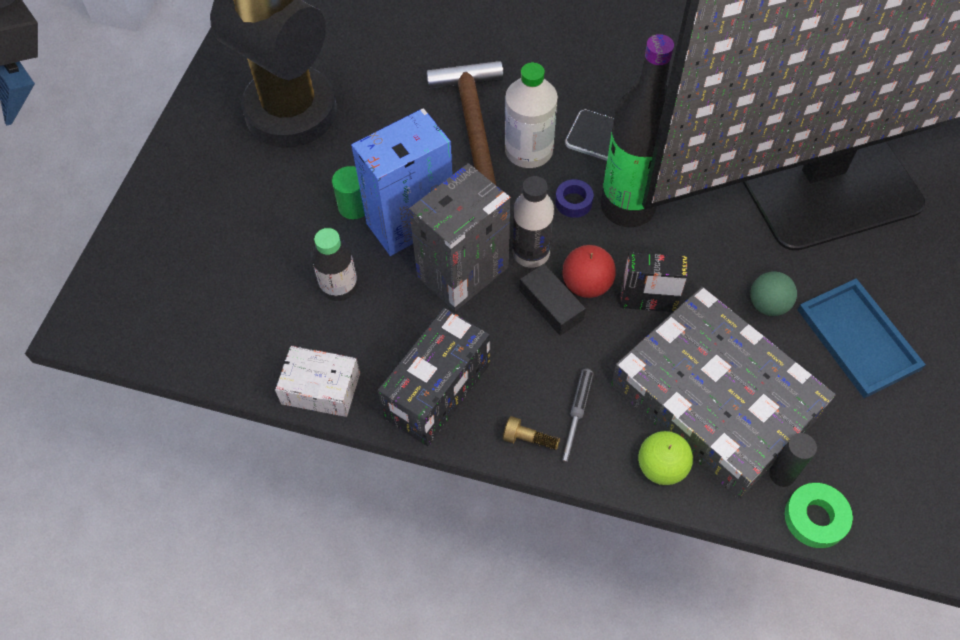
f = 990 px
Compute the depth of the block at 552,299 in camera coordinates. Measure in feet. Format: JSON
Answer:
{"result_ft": 4.1}
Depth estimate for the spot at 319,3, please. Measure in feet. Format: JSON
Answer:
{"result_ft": 5.1}
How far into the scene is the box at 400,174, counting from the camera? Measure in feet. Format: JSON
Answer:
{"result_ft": 3.9}
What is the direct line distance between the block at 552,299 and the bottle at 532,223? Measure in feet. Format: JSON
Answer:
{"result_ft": 0.3}
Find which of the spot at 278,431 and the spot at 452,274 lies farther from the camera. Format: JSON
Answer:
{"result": "spot at 278,431"}
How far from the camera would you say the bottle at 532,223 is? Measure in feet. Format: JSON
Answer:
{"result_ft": 4.0}
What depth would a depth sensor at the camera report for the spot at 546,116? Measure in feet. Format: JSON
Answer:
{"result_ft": 4.3}
